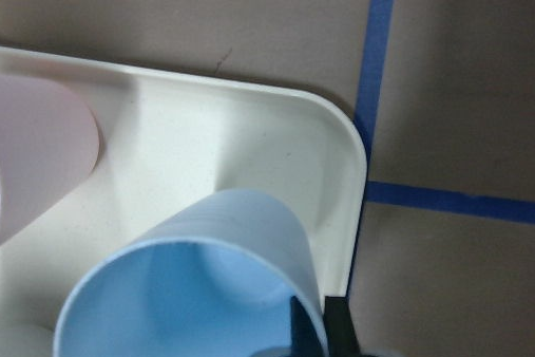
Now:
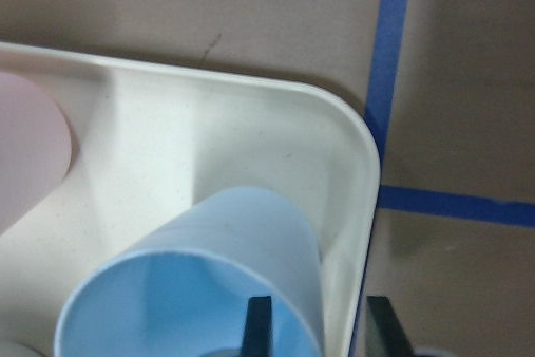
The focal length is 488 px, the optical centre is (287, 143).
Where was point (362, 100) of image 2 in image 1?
[352, 106]
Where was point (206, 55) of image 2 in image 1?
[219, 66]
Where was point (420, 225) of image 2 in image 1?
[402, 217]
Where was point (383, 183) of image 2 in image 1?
[369, 179]
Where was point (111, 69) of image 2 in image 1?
[136, 77]
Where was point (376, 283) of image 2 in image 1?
[364, 269]
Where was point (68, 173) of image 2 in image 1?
[93, 169]
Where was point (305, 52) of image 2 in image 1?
[303, 65]
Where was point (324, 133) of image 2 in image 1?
[319, 135]
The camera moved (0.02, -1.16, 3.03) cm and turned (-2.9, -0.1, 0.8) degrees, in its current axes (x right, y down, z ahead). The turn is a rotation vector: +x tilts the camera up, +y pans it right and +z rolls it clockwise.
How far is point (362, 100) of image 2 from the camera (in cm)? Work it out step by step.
Same point in image 1: (352, 106)
Lens distortion: small
With the camera's turn undone = (352, 106) rotated by (2.9, 0.1, -0.8) degrees = (353, 80)
Shift in y = 80 - 100 = -20 px
Pixels from centre = 80 - 143 = -63 px
Depth = (focal length × move down - pixels from centre × move ahead) / shift = (488 × (-1.16) - (-63) × 3.03) / (-20) = (-566.08 - (-190.89)) / (-20) = -375.19 / (-20) = 18.8 cm
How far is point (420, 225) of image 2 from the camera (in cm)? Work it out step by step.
Same point in image 1: (402, 217)
Lens distortion: small
With the camera's turn undone = (402, 217) rotated by (2.9, 0.1, -0.8) degrees = (403, 190)
Shift in y = 190 - 225 = -35 px
Pixels from centre = 190 - 143 = 47 px
Depth = (focal length × move down - pixels from centre × move ahead) / shift = (488 × (-1.16) - 47 × 3.03) / (-35) = (-566.08 - 142.41) / (-35) = -708.49 / (-35) = 20.2 cm
